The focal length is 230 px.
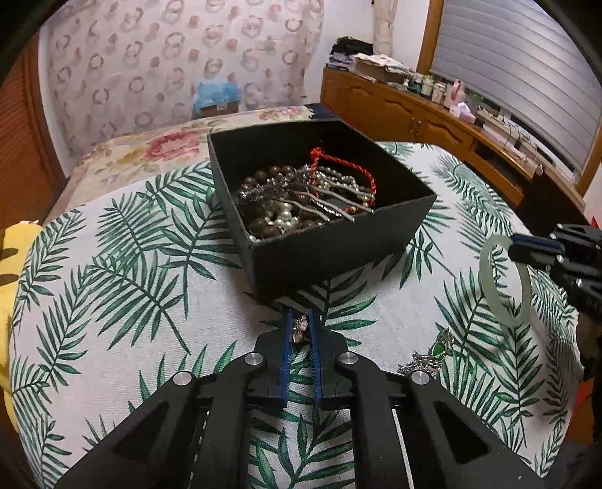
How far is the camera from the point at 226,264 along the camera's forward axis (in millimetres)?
153

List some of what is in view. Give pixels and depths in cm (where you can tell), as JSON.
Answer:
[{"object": "leaf-print tablecloth", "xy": [112, 263], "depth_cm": 14.0}, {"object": "bangle", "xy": [505, 282]}, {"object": "small gold-toned ornament", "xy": [300, 332], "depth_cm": 12.5}, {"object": "black box", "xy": [338, 252], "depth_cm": 12.8}, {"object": "red twisted cord", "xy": [349, 169]}]

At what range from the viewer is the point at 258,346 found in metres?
0.090

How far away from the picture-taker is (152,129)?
1399 mm

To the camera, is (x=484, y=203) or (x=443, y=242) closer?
(x=443, y=242)

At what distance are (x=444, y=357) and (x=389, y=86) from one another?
172.1 cm

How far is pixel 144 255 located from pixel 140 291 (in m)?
0.032

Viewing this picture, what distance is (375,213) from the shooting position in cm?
11.3

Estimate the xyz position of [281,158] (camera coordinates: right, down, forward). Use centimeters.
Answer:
(-1.7, -8.9, 19.9)

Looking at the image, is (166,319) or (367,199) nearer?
(166,319)

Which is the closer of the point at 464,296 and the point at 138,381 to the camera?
the point at 138,381

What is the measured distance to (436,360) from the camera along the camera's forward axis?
119 millimetres

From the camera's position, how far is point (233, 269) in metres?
0.151

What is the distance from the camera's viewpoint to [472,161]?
0.909 m

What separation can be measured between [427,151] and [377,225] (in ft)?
1.004

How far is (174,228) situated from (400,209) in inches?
6.56

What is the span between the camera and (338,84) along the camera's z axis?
62.41 inches

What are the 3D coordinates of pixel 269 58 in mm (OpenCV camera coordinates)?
(-259, -1626, 1374)
